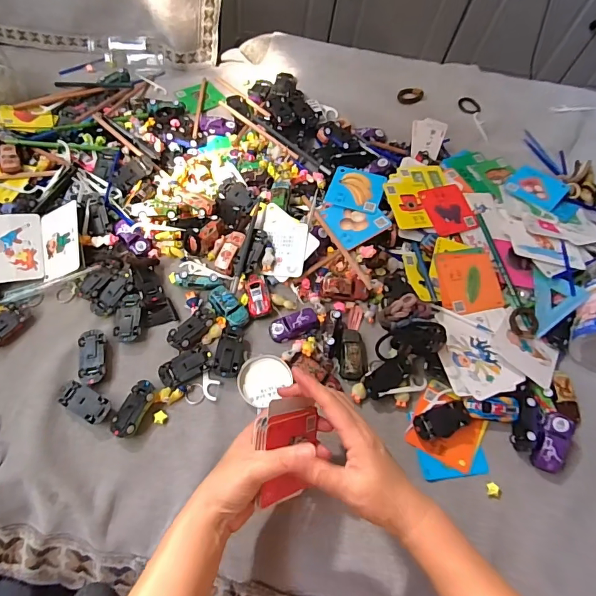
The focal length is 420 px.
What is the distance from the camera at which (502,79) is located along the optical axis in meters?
0.863

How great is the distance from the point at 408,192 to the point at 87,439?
0.528 metres

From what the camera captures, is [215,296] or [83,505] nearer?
[83,505]

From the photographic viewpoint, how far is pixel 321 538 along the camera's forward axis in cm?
44.0

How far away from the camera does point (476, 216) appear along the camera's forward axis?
24.97 inches

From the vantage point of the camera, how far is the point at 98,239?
53.8 centimetres

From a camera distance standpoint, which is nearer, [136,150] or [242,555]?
[242,555]

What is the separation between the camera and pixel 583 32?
124.2 cm

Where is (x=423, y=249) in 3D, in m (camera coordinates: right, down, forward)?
(0.169, -0.067, 0.594)

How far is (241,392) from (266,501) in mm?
146

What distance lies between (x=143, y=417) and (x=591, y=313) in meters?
0.549

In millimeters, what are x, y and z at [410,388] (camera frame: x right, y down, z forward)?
(131, 108, 511)

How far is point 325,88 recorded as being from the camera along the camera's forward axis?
2.508 feet

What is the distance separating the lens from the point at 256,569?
0.429 meters

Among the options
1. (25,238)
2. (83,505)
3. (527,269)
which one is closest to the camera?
(83,505)

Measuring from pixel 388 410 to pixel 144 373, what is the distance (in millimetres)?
293

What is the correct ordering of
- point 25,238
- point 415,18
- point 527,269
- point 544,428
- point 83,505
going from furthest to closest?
point 415,18
point 527,269
point 25,238
point 544,428
point 83,505

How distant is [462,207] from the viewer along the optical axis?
0.635 meters

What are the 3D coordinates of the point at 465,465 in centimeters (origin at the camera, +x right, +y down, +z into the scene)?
(18.4, 18.7, 48.5)

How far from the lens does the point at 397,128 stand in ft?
2.382

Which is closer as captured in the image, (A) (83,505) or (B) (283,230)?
(A) (83,505)

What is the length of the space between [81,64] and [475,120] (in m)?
0.741

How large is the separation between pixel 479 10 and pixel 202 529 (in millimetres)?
1442
